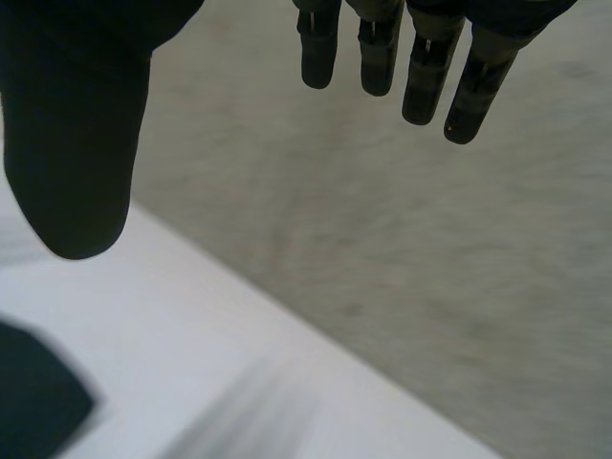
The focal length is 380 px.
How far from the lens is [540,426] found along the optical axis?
58.9cm

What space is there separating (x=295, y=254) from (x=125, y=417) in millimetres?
386

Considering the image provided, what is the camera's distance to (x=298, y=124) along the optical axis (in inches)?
26.28

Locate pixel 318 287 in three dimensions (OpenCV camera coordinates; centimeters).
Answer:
(2.9, 11.0, 68.2)

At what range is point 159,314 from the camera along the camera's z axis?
1.678ft

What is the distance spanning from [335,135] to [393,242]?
0.683 ft

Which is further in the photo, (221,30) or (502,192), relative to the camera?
(221,30)

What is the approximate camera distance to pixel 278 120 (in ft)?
2.226

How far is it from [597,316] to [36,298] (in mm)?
751

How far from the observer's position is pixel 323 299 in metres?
0.681

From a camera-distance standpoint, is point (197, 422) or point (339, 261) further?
point (339, 261)

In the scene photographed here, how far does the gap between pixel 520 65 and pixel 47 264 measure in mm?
715

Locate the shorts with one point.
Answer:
[33, 402]

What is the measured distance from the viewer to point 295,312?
2.296 feet

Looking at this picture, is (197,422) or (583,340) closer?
(197,422)

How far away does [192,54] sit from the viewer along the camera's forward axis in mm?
720

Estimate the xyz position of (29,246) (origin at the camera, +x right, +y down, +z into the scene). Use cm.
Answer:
(-36.6, 2.6, 49.9)

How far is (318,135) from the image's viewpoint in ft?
2.159
